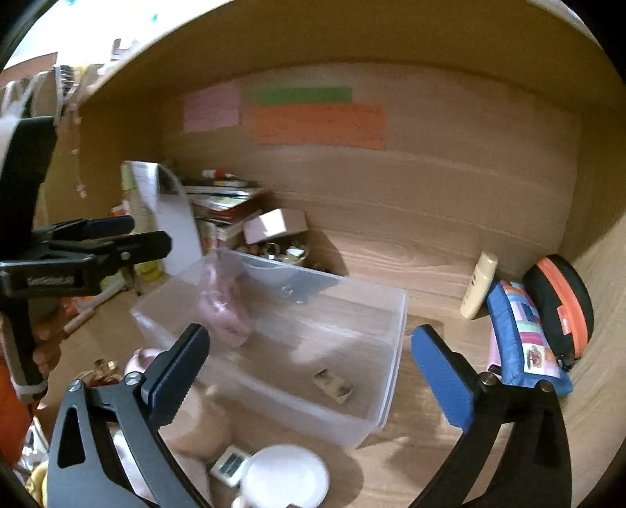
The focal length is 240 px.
Work out how far the point at (x=249, y=327) is from the camera's viewpoint. I need it in cm. A rough figure will do.
=> 26 cm.
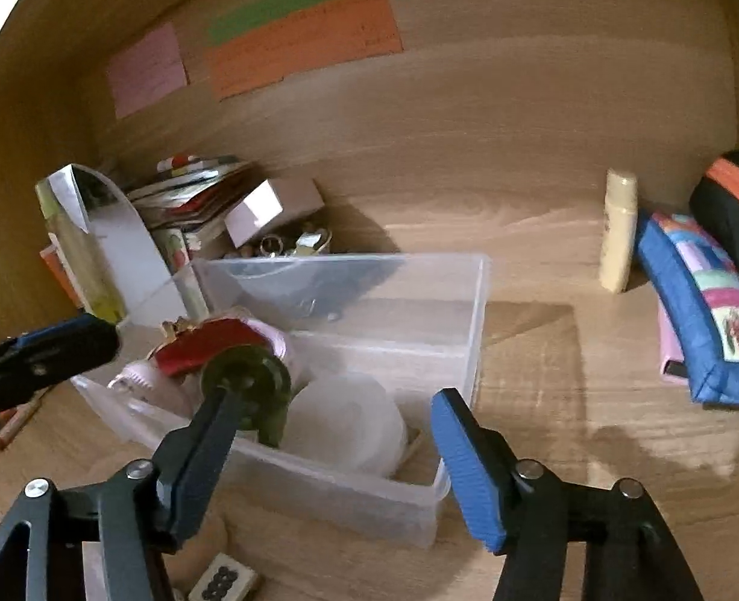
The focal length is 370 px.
Work out how far the point at (x=40, y=186) is from the camera's viewpoint. I need it in cm. A rough figure will do.
=> 28 cm.
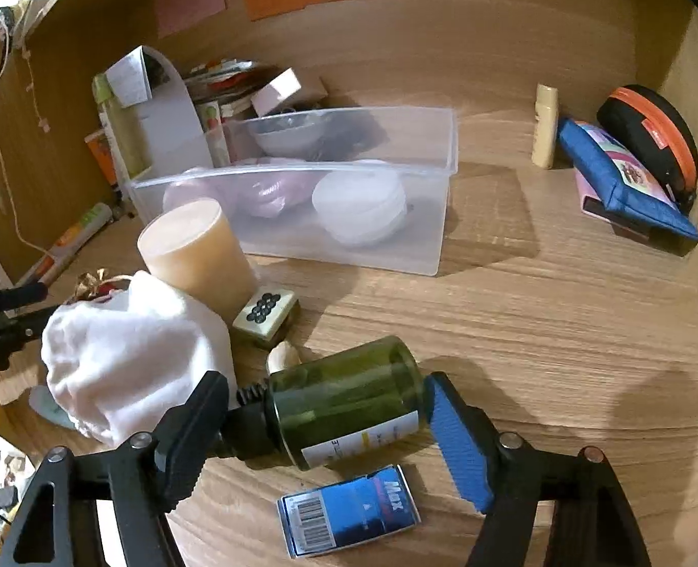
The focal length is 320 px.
Work out how far the point at (x=211, y=57) is from the camera's viewpoint. I need it in cm. A rough figure will do.
=> 36 cm.
